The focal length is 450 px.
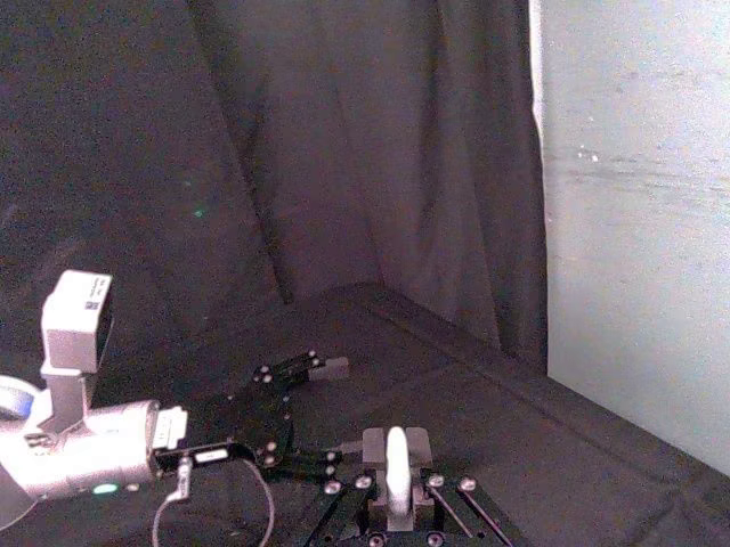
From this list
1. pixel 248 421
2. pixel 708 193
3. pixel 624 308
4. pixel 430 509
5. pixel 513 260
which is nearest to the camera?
pixel 430 509

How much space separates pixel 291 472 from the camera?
0.31 metres

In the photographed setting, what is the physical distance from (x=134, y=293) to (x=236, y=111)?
0.33m

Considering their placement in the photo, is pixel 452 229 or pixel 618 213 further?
pixel 452 229

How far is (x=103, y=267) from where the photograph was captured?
2.238 feet

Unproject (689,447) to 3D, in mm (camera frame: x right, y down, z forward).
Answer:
(518, 276, 709)

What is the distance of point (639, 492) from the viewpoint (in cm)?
35.7

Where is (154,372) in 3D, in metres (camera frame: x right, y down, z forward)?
(-0.320, 0.150, 0.681)

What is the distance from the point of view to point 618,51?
2.025 ft

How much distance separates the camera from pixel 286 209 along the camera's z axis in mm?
771

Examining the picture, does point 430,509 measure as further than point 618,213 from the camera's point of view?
No

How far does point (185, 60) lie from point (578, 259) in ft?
2.31

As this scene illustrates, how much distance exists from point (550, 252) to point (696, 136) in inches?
12.27

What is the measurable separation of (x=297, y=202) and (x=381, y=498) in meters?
0.68

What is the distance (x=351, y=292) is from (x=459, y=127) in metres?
0.34

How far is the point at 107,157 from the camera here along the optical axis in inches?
25.03

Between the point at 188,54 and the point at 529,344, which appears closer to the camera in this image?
the point at 188,54

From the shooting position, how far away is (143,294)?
717 mm

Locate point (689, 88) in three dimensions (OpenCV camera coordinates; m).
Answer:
(0.407, -0.233, 0.558)

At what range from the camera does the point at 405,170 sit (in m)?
0.79

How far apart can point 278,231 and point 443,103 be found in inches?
13.94

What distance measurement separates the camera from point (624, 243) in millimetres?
699

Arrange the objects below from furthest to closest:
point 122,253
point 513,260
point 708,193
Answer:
1. point 513,260
2. point 122,253
3. point 708,193
